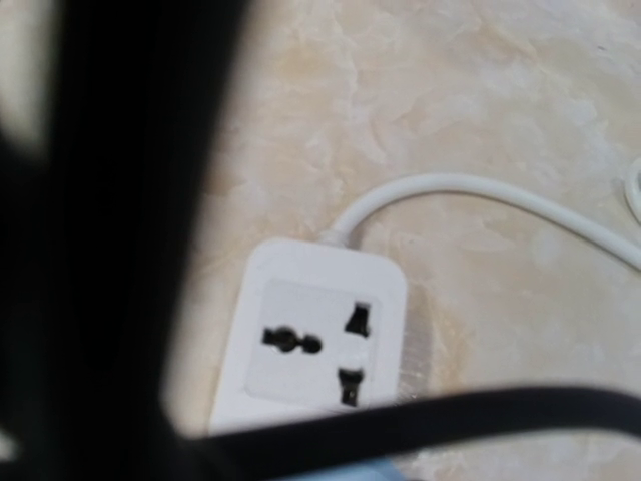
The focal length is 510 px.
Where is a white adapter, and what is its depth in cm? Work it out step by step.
Position in the image: (314, 346)
Endpoints: (302, 418), (326, 246)
Apparent size = sqrt((326 - 302)^2 + (418 - 246)^2) = 174 px
True size: about 5.0 cm
Depth = focal length * true size / apparent size = 510 * 5.0 / 174 = 14.7 cm
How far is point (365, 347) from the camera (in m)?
0.141
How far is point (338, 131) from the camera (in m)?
0.209
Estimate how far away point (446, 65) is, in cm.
23.1
